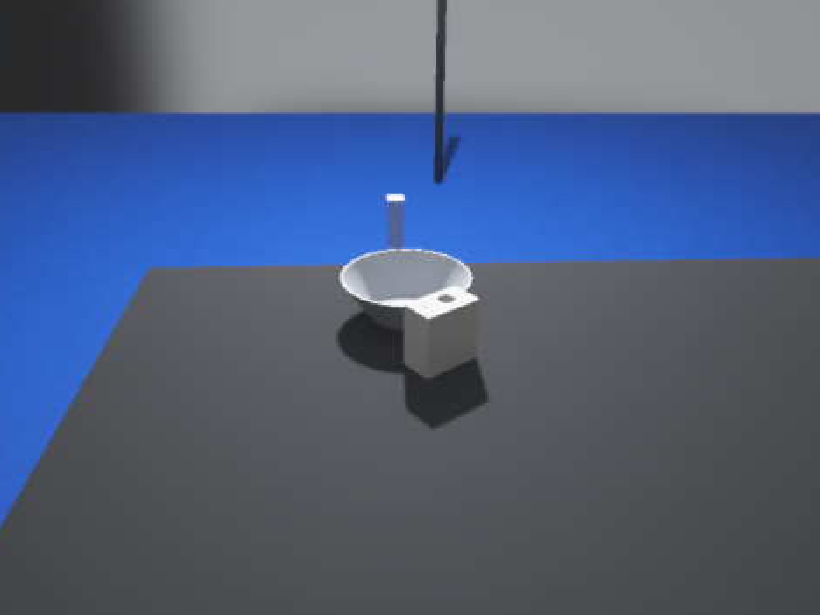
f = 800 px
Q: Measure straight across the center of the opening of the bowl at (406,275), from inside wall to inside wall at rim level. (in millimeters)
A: 157 millimeters
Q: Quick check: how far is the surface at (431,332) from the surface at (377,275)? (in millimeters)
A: 210 millimeters
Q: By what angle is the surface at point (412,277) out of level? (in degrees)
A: 53 deg
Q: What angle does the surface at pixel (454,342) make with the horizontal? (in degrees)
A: 90 deg
